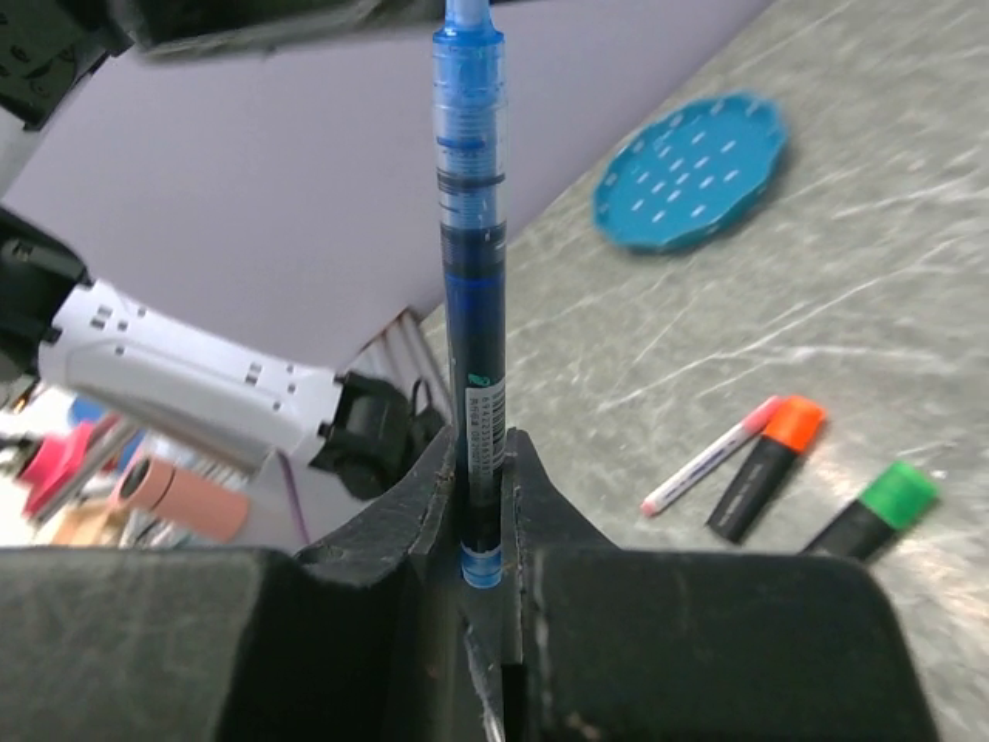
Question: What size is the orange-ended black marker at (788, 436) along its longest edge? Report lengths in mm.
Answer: roughly 106 mm

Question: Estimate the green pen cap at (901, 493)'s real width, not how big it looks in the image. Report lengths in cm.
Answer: roughly 3.4 cm

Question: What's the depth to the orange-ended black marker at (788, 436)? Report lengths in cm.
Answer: roughly 39.2 cm

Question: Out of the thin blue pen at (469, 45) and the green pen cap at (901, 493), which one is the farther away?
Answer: the green pen cap

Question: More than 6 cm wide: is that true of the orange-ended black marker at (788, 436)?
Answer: no

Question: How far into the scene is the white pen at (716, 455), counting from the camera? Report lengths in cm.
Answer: roughly 42.8 cm

